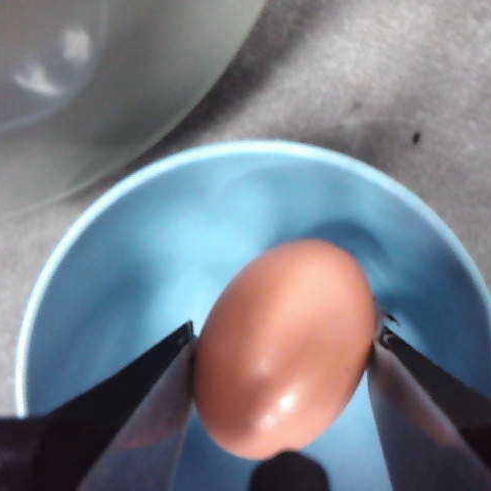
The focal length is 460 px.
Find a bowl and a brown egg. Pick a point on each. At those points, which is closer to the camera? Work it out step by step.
Bowl: pixel (145, 261), depth ≈ 14.0 cm
Brown egg: pixel (284, 347), depth ≈ 10.5 cm
Comparison: 10.5 < 14.0
Closer to the camera: brown egg
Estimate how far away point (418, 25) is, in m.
0.17
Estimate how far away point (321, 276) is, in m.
0.12
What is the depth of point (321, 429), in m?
0.11
